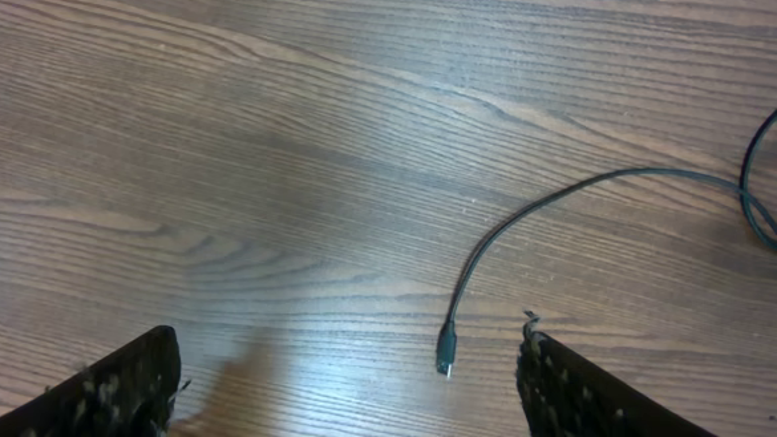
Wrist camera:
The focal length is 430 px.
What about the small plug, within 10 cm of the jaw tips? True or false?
false

